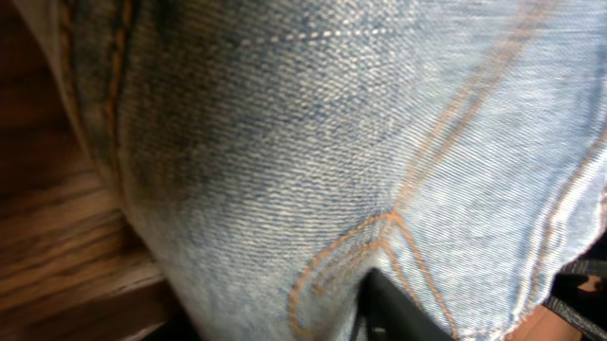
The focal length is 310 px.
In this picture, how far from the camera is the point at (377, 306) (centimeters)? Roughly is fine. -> 7 cm.
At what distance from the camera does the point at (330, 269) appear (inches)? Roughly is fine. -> 3 in.
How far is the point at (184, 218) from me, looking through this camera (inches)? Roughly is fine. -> 3 in.
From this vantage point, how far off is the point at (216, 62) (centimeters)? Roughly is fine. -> 6 cm.
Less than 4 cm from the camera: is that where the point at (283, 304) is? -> No.
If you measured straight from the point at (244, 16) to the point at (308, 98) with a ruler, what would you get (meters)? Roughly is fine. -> 0.02 m.
